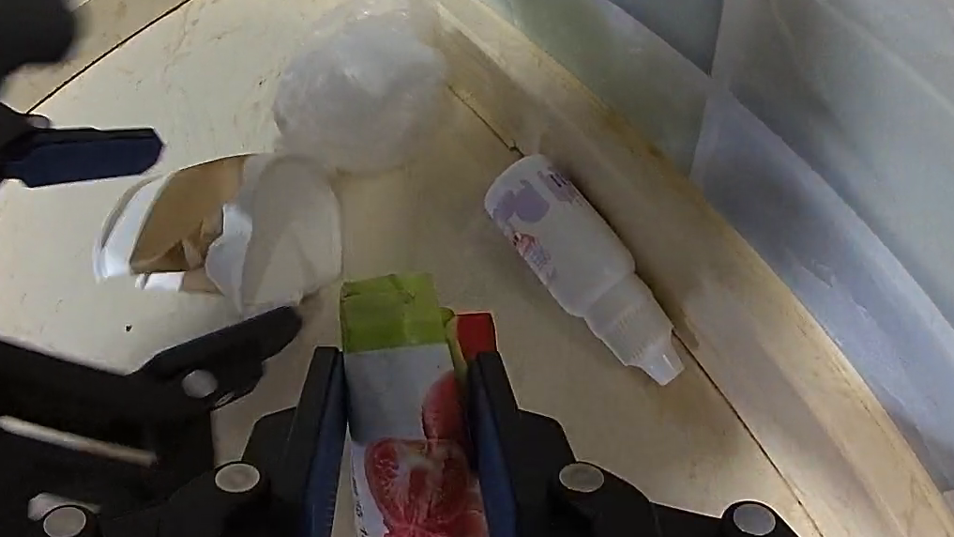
A gripper closing on the small white bottle located at x=532, y=201 needs an opening of about 2.1cm.
